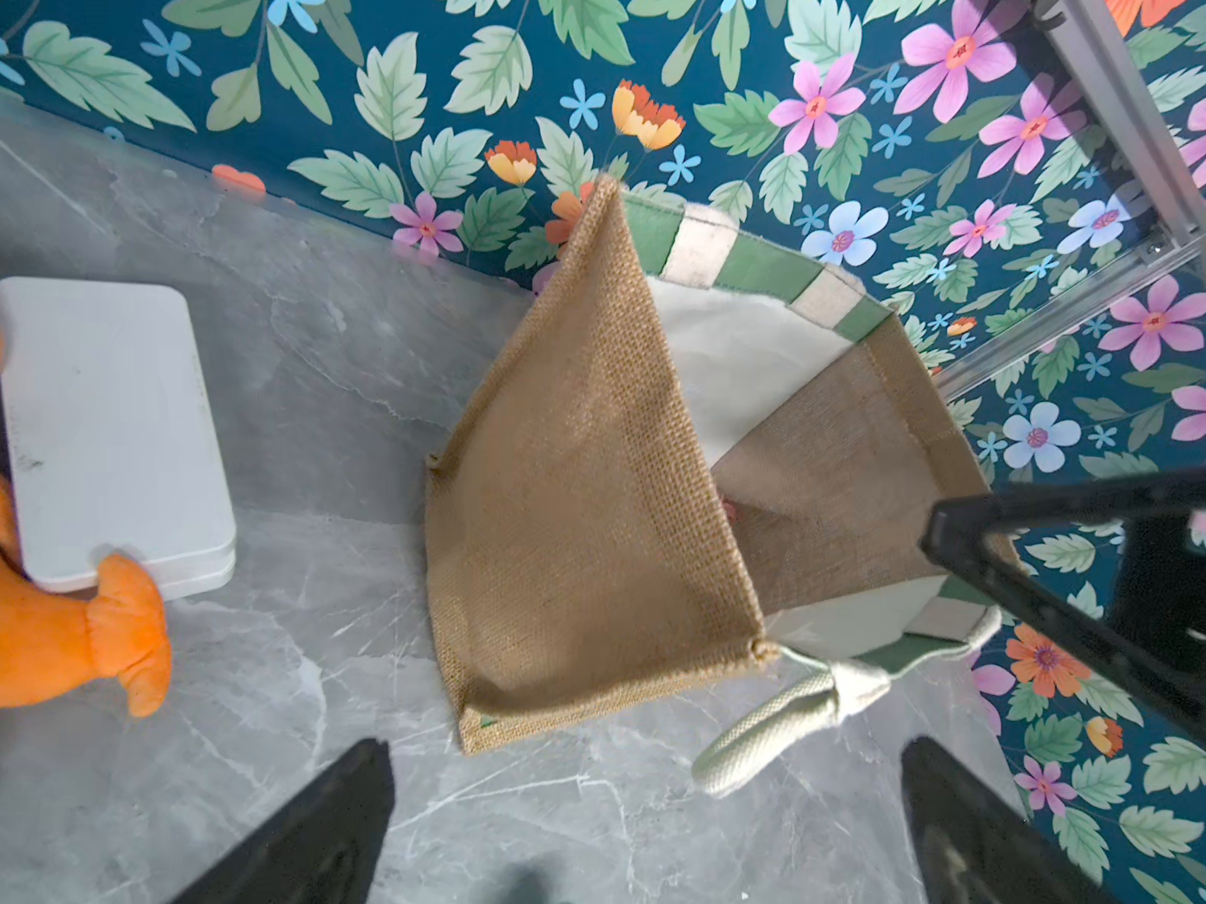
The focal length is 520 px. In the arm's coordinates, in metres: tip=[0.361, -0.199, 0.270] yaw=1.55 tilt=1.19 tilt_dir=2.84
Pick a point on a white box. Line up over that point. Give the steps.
White box: pixel (111, 425)
Going straight down, the gripper lands at: (369, 836)
Gap right in the picture ≈ -0.160 m
Gap up in the picture ≈ 0.137 m
Picture right, in the arm's axes = (cos(yaw), sin(yaw)) = (cos(1.55), sin(1.55)) = (0.021, 1.000)
Picture up, in the arm's axes = (-sin(yaw), cos(yaw)) = (-1.000, 0.021)
Move = gap right × picture right + gap up × picture up = -0.160 × (0.021, 1.000) + 0.137 × (-1.000, 0.021) = (-0.140, -0.157) m
Goal = tip + move = (0.361, -0.199) + (-0.140, -0.157) = (0.221, -0.356) m
Length of the move = √((-0.140)² + (-0.157)²) = 0.210 m
Lined up already (within 0.02 m)? 0.210 ≥ 0.02, so no
